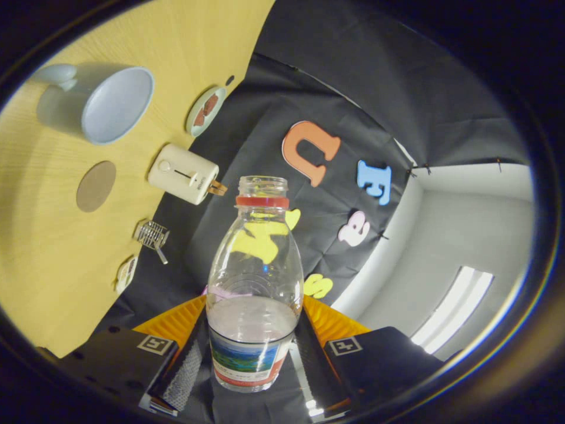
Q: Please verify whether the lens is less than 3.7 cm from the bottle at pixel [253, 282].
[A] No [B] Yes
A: [A]
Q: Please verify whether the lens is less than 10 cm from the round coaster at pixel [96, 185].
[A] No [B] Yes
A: [A]
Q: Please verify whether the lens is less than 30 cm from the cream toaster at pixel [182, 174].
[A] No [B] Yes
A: [A]
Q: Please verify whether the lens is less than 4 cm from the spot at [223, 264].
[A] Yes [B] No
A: [B]
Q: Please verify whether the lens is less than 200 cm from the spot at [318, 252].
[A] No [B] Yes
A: [B]
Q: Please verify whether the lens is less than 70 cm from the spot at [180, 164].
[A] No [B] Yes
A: [B]
